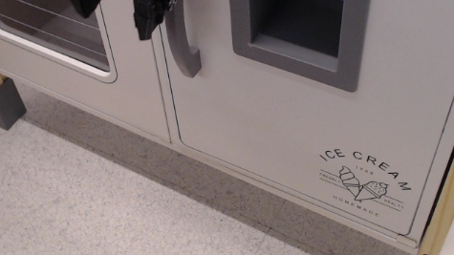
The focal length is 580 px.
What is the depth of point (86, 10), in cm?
47.7
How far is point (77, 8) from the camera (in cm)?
46.9
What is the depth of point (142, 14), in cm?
43.7
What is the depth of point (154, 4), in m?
0.430
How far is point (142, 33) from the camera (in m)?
0.460
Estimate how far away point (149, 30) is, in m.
0.452
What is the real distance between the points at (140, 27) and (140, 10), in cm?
2.3
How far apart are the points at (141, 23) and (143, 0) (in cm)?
2.7
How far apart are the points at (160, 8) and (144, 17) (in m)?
0.014
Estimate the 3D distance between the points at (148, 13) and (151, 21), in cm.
1.0
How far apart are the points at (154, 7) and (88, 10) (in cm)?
7.7
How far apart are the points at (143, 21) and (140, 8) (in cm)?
1.5
